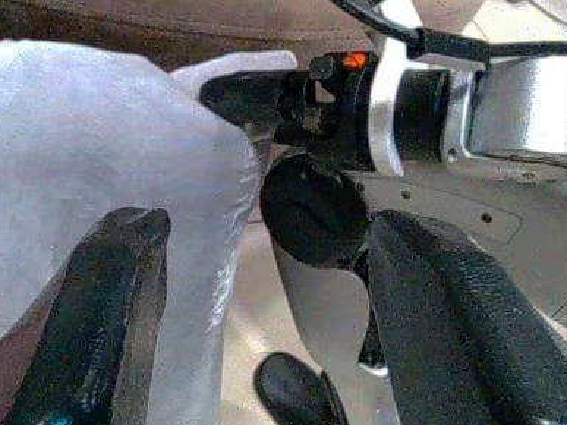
- camera distance: the spot at pixel (88, 280) less than the spot at pixel (84, 31)?
- Yes
- Hey, which is nearer the camera, the spot at pixel (471, 314) or the spot at pixel (428, 88)?
- Looking at the spot at pixel (471, 314) and the spot at pixel (428, 88), what sits nearer the lens is the spot at pixel (471, 314).
- From where this photo was taken, how far away is the spot at pixel (135, 157)?
- The depth of the spot at pixel (135, 157) is 30.2 centimeters.
- Could you estimate how far the spot at pixel (98, 54) is from the camera?
- The camera is separated from the spot at pixel (98, 54) by 30.3 centimeters.
